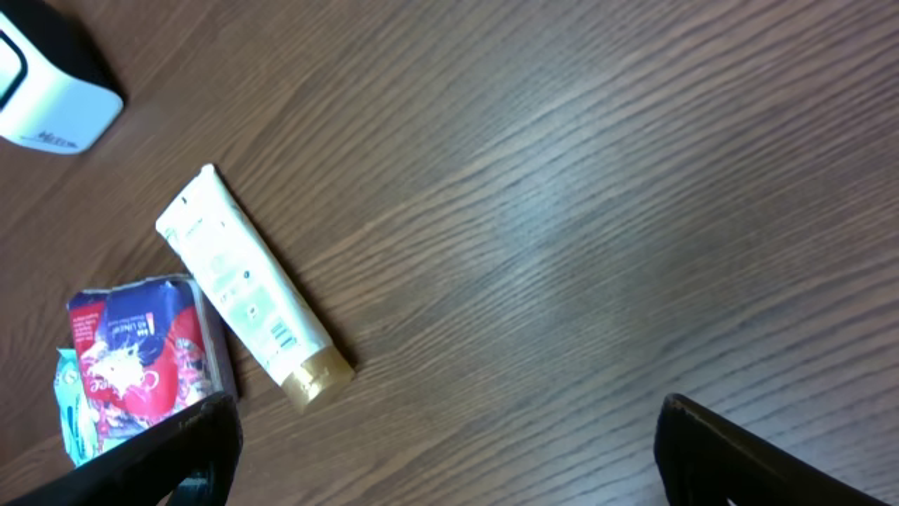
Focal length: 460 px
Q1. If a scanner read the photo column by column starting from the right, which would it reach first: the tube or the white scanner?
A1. The tube

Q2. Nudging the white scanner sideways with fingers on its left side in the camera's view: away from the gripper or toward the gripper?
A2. Toward the gripper

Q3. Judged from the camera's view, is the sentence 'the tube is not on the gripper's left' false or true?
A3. False

